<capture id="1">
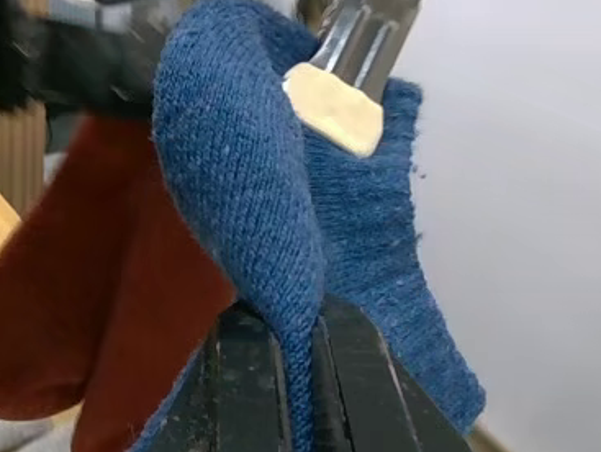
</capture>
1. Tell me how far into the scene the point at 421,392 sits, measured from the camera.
7.3 cm
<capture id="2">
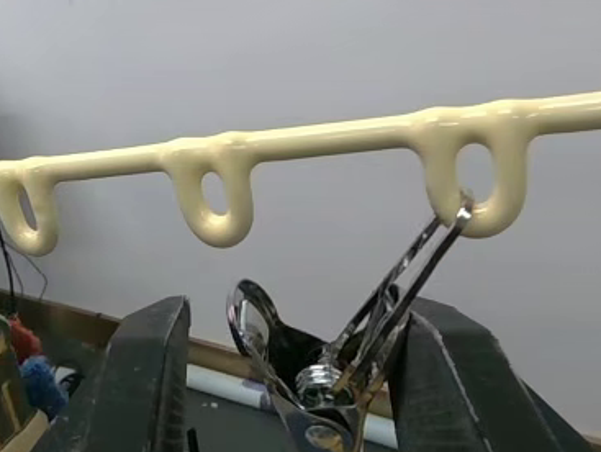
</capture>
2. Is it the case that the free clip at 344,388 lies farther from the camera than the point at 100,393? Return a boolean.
True
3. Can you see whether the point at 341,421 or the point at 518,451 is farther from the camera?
The point at 341,421
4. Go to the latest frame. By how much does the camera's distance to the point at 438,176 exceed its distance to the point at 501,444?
3.3 cm
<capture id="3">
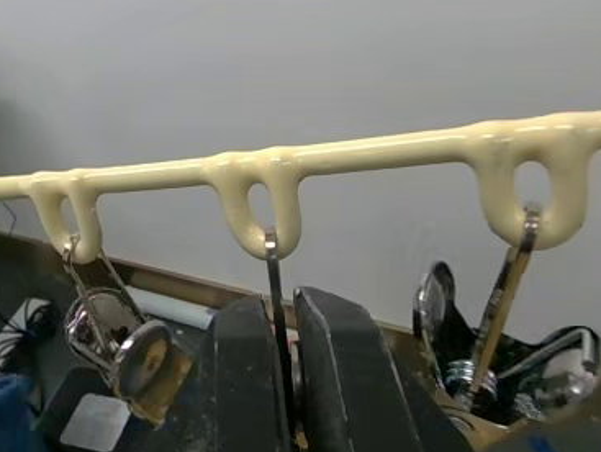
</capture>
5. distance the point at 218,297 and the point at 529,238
117.6 cm
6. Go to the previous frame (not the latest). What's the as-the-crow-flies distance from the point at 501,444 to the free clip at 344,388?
3.4 cm
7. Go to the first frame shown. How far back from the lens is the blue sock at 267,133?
9.6 cm
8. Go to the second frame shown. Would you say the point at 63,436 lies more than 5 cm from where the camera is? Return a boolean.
True
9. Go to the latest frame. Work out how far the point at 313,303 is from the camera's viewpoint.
9.0 cm
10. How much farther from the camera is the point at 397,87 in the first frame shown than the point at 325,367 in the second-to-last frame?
5.1 cm
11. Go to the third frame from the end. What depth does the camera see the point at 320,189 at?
12.6 cm
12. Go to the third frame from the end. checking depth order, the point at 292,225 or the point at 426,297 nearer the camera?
The point at 292,225
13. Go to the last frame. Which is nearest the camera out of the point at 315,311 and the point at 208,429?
The point at 208,429
